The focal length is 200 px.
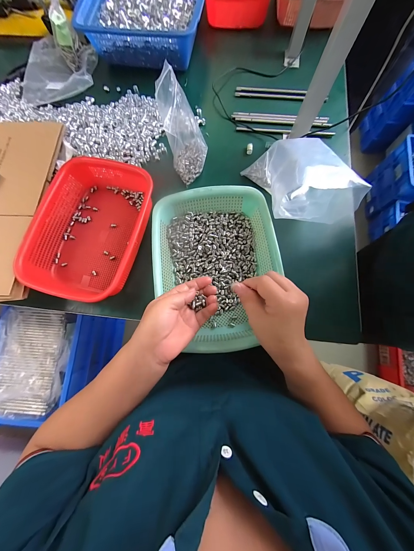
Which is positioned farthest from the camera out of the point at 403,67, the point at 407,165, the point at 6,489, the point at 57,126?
the point at 407,165

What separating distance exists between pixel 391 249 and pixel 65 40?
103.0 centimetres

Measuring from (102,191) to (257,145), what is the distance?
15.72 inches

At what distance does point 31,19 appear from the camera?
0.635m

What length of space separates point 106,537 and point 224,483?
90mm

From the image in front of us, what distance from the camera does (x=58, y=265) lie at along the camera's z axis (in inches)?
17.65

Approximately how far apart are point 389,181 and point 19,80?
1753 millimetres

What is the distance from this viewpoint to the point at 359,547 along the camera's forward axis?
14.6 cm

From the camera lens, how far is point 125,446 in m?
0.201

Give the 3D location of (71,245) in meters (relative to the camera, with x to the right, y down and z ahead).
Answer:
(-0.303, -0.068, 0.457)

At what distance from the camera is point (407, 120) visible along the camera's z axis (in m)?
1.352

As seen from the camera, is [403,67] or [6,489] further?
[403,67]

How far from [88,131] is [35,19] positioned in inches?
20.08

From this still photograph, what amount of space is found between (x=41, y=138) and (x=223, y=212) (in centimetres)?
46.7

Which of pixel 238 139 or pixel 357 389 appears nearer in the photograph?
pixel 238 139

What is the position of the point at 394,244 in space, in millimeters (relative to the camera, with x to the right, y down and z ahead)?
(484, -81, 526)

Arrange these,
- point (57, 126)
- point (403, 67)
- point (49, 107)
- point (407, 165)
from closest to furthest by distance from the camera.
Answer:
point (57, 126), point (49, 107), point (403, 67), point (407, 165)

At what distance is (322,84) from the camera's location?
14.94 inches

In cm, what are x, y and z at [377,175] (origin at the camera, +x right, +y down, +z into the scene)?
(113.2, -66.6, 135.9)

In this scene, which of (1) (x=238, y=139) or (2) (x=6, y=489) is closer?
(2) (x=6, y=489)

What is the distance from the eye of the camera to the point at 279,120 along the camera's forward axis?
20.00 inches

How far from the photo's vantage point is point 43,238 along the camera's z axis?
0.421 metres

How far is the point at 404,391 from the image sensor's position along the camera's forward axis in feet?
2.398
